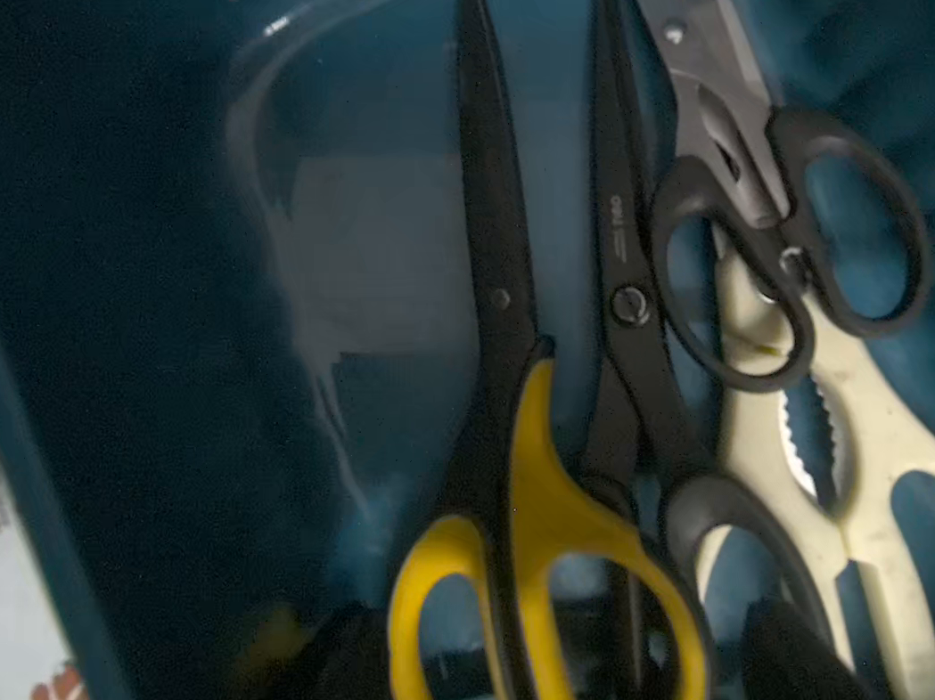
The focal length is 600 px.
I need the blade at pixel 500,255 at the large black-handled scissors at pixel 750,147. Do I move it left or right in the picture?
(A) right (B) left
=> (A) right
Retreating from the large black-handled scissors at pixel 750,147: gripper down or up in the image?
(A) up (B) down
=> (B) down
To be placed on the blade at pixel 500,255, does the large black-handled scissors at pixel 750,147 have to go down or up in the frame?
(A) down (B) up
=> (A) down
